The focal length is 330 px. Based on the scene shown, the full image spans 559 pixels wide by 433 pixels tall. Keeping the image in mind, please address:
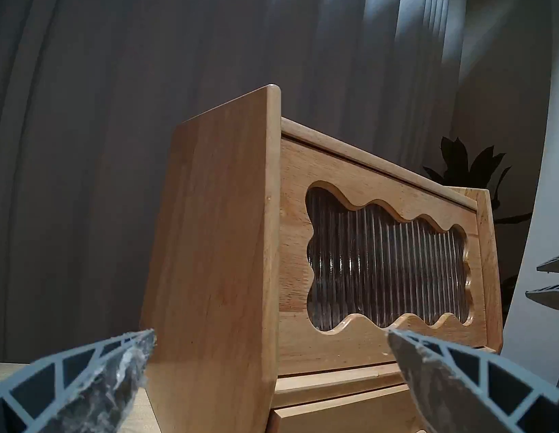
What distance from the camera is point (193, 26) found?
1.031 metres

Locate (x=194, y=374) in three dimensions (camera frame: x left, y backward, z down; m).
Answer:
(0.081, -0.299, 0.150)

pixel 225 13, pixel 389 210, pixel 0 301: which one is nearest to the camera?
pixel 389 210

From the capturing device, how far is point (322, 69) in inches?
51.68

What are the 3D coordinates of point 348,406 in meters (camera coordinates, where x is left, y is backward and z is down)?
(-0.056, -0.246, 0.151)

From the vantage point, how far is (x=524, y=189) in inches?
56.33

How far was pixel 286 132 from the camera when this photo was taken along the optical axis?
286 mm

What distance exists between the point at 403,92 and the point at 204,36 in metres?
0.939

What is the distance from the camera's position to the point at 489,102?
1.650m

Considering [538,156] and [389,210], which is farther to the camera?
[538,156]

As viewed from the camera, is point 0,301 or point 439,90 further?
point 439,90

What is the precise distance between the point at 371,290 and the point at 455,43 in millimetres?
1980

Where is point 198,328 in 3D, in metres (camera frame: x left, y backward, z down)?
(0.078, -0.306, 0.106)

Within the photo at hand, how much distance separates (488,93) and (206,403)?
2002 millimetres

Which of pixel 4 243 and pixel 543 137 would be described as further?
pixel 543 137

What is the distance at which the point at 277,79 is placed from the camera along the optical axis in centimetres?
120.9

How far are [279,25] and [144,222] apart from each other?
0.854 m

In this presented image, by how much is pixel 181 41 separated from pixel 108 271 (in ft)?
2.423

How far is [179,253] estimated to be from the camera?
1.273ft

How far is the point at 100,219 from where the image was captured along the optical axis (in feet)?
3.014

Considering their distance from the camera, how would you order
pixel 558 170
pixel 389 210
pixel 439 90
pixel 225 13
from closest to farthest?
1. pixel 389 210
2. pixel 558 170
3. pixel 225 13
4. pixel 439 90

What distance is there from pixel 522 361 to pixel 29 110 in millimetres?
1584

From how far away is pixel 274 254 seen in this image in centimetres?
23.5
